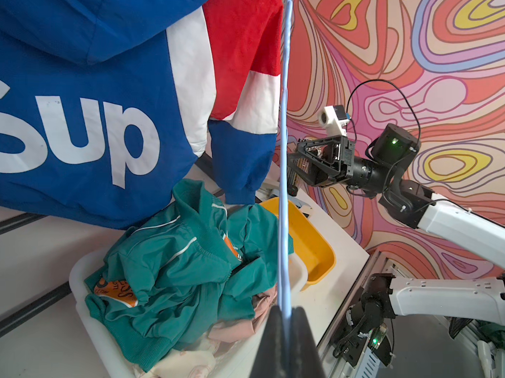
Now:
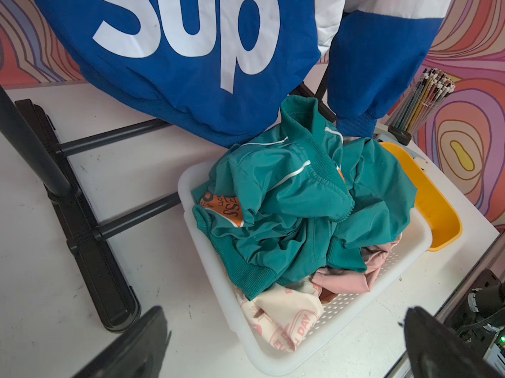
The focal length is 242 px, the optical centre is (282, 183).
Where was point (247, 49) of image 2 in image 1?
[134, 157]
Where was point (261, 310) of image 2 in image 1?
out of view
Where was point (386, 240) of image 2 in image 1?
[266, 287]
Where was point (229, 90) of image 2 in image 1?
[122, 186]
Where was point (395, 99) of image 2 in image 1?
[262, 178]
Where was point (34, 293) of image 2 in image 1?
out of view
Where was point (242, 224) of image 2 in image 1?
[137, 303]
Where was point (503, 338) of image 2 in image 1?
[374, 340]
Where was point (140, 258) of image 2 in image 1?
[24, 362]
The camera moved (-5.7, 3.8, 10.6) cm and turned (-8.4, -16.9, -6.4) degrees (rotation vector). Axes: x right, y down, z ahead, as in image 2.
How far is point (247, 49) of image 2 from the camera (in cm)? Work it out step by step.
Match in image 1: (134, 157)
Lens distortion: small, but non-square pixels can throw off triangulation
Depth by eye: about 29.0 cm
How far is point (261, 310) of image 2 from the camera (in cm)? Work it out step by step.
Match in image 1: out of view, so can't triangulate
Depth by eye: about 28.6 cm
